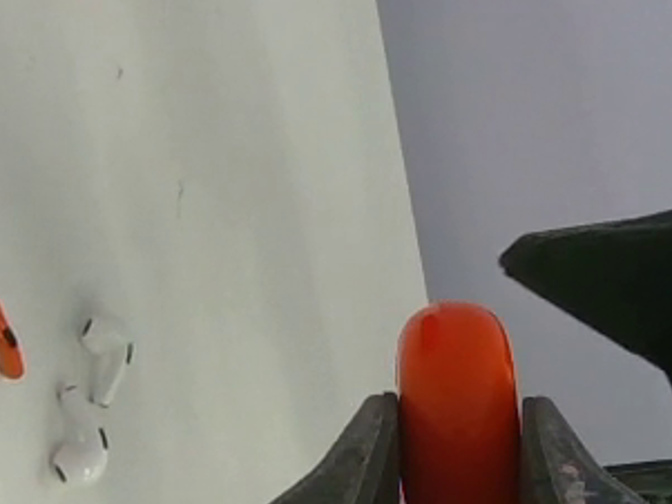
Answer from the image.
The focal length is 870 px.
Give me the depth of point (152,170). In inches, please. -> 15
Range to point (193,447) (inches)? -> 15
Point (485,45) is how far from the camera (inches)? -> 30
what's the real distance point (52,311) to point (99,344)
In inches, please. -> 1
